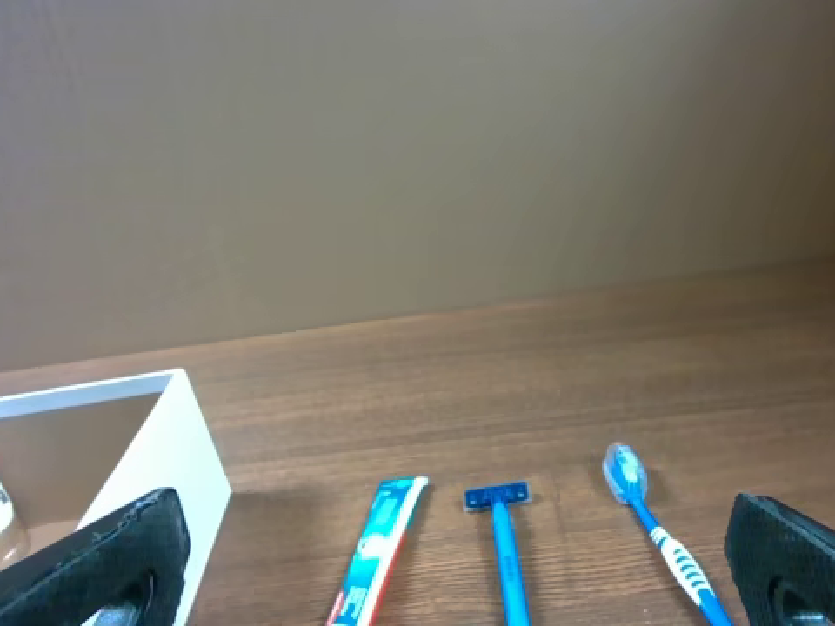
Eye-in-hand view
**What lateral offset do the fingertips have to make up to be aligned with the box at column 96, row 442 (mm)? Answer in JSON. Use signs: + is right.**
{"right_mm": -243}

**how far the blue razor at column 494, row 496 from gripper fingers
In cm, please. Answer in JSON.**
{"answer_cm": 27.0}

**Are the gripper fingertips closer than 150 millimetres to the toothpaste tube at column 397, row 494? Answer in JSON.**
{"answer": false}

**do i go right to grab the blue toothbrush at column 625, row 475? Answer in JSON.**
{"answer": true}

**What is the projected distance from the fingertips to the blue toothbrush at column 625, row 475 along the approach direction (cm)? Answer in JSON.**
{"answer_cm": 19.8}

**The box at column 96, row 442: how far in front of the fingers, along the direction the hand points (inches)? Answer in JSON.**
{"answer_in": 8.6}

